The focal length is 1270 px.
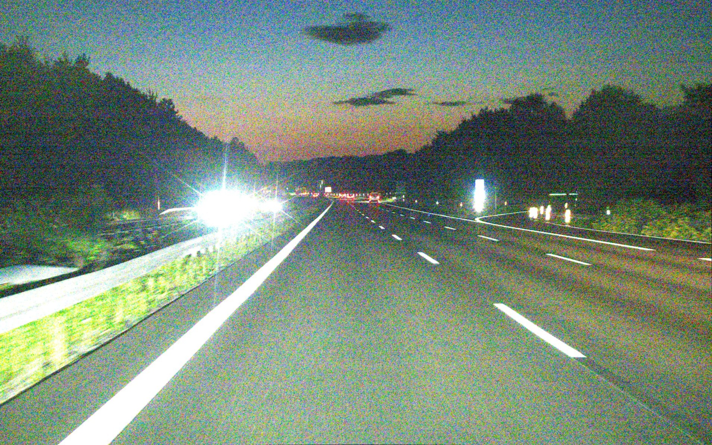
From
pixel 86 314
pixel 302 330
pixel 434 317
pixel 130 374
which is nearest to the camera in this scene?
pixel 130 374

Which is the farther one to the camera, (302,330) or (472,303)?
(472,303)

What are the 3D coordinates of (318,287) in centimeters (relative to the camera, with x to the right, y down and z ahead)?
(-62, 122, 2253)

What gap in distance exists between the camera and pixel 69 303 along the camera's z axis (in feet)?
44.3

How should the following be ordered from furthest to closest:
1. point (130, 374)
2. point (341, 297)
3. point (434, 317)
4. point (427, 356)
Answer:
point (341, 297) → point (434, 317) → point (427, 356) → point (130, 374)

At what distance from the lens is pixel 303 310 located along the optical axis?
58.9 feet

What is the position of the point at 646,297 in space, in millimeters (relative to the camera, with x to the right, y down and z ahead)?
(4834, 1299, 21004)

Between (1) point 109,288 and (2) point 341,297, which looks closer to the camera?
(1) point 109,288

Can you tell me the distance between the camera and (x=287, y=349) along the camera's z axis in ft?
43.1

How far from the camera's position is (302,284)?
23.3 metres

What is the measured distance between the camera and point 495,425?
8.86 m

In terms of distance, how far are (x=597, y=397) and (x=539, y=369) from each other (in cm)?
167

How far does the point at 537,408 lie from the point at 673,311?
9.34m

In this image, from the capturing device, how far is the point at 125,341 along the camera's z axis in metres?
14.6

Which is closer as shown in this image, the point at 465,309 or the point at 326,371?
the point at 326,371

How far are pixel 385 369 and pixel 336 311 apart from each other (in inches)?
250

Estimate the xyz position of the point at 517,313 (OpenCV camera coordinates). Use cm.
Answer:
(227, 132, 1765)

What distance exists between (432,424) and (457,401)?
1122 millimetres

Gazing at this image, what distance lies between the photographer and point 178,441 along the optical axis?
26.9 ft

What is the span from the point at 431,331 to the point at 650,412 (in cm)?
582

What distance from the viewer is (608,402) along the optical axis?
9.94 m

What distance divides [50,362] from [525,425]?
5.46m

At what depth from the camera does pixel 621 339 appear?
47.5ft
